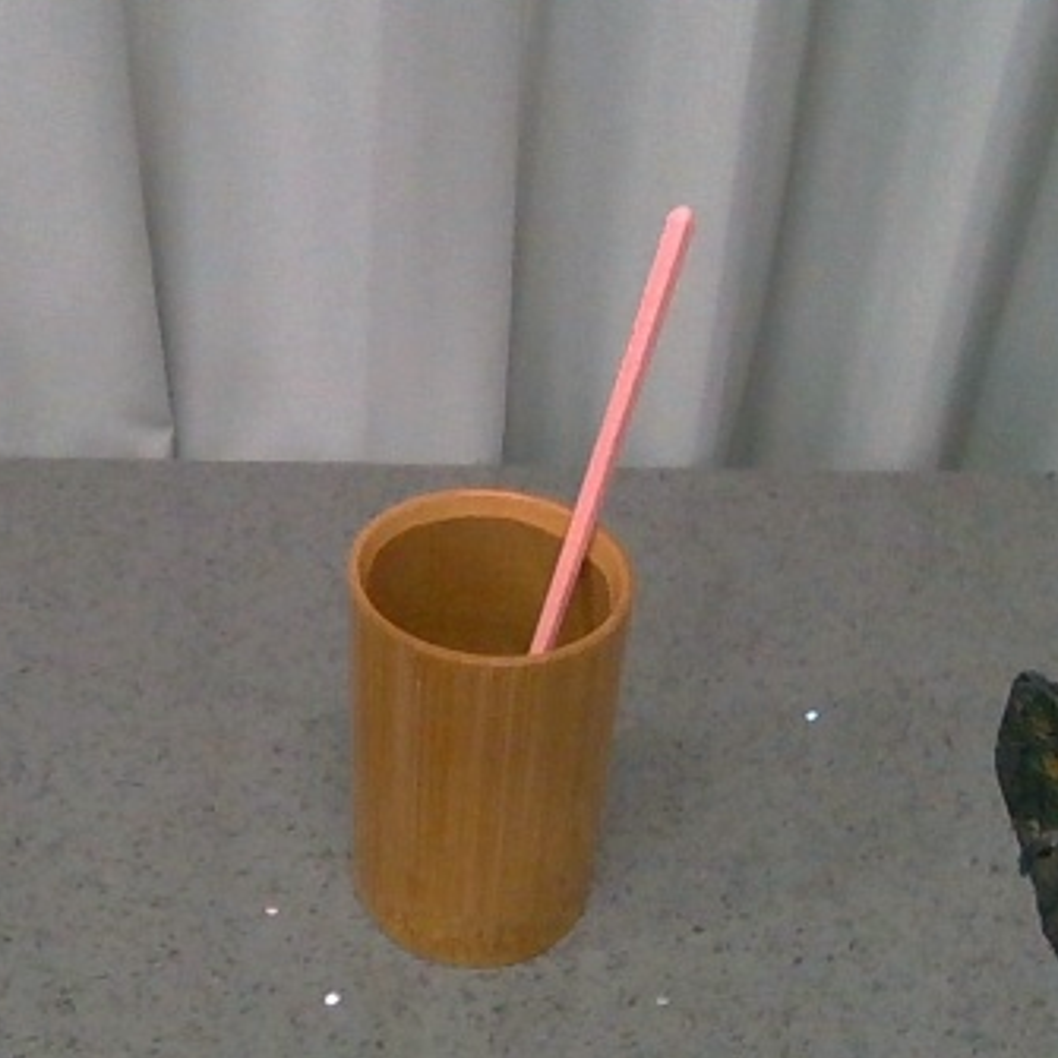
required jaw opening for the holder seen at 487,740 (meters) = 0.08
